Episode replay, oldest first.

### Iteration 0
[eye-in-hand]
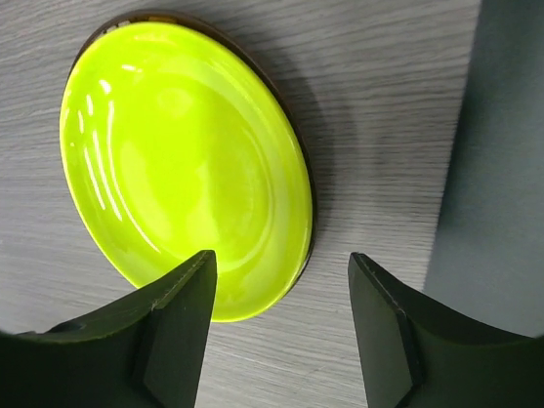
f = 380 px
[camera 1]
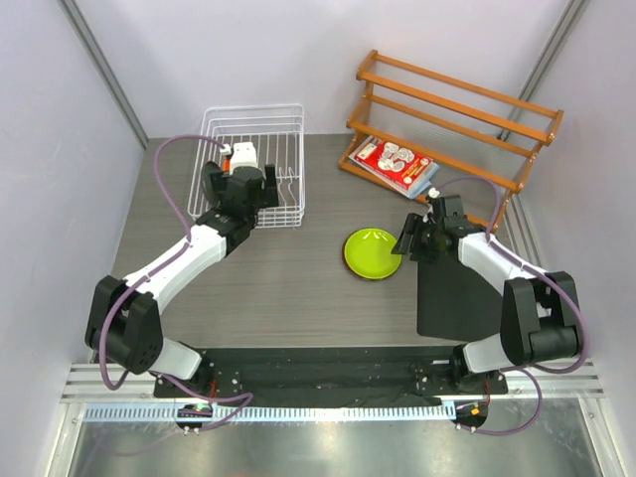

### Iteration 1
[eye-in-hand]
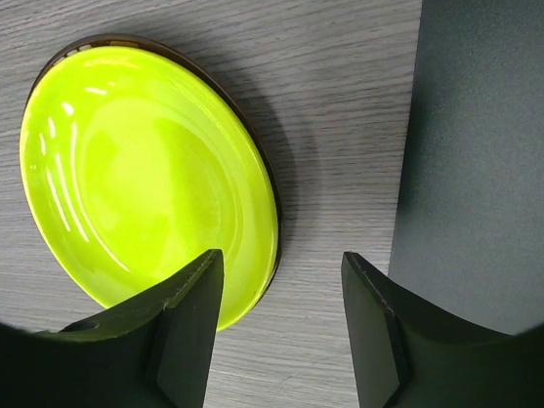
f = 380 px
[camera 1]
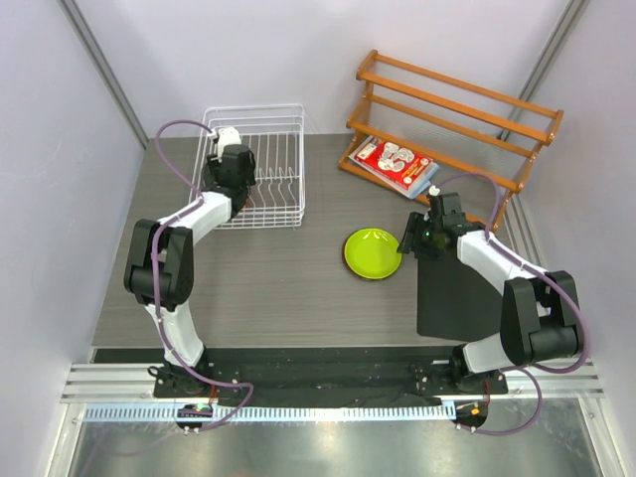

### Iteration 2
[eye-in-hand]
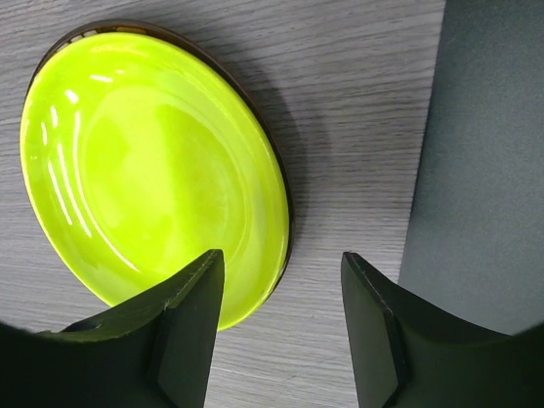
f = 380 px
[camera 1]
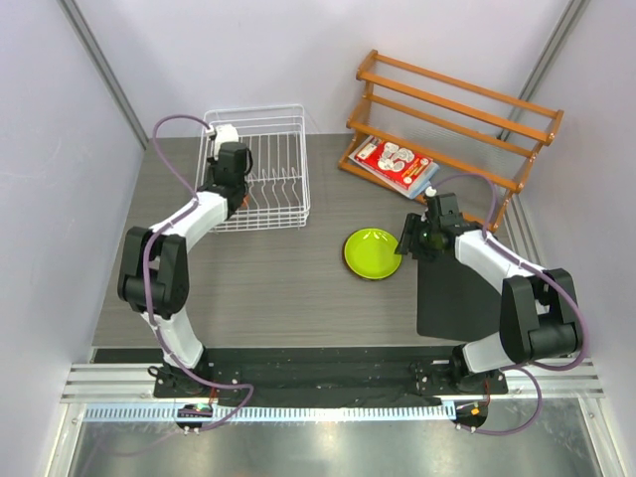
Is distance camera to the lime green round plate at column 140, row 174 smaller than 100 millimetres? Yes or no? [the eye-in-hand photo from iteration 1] no
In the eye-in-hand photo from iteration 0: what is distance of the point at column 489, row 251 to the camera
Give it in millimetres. 152
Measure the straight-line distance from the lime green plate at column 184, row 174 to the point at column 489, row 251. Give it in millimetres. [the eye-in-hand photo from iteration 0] 148
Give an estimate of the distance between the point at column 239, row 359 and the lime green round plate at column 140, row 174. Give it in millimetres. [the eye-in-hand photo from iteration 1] 129
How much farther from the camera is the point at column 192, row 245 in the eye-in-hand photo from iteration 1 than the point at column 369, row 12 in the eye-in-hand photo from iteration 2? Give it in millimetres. 65
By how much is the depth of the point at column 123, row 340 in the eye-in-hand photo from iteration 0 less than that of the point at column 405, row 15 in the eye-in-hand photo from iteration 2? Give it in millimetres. 70
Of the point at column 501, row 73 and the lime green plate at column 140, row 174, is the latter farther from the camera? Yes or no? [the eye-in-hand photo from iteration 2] yes
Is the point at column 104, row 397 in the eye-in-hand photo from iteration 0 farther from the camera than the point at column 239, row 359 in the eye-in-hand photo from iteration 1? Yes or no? no
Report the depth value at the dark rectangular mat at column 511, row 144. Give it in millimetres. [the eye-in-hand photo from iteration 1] 142
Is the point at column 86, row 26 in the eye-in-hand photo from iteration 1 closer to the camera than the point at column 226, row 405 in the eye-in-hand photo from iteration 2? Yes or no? yes
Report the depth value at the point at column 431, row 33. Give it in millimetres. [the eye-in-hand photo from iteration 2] 137
